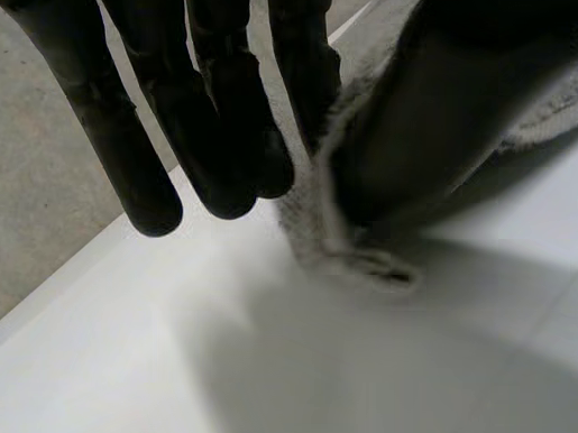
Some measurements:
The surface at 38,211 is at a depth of 52.7 cm.
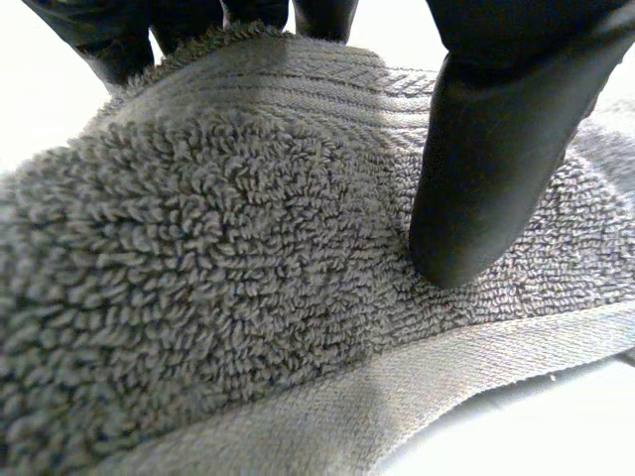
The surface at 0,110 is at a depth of 51.1 cm.
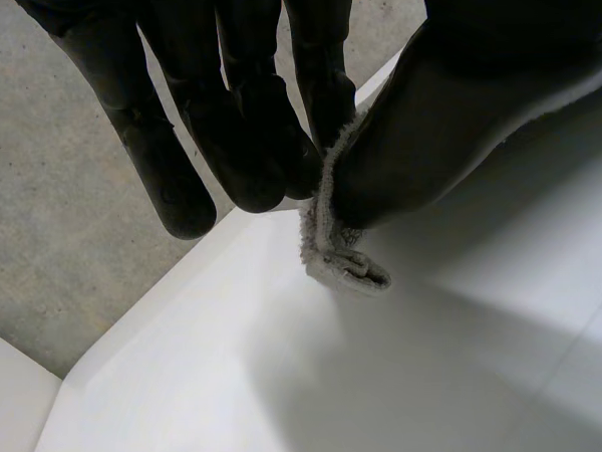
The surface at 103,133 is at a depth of 54.3 cm.
